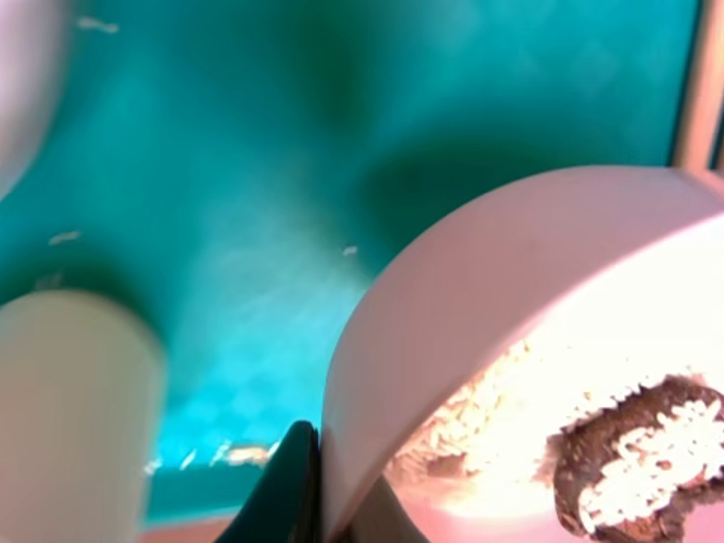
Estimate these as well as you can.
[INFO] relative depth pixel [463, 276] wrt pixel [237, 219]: -2.6 inches
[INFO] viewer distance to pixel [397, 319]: 3.1 inches
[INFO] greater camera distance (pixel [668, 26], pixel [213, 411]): pixel [213, 411]
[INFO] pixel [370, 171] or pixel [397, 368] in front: pixel [397, 368]
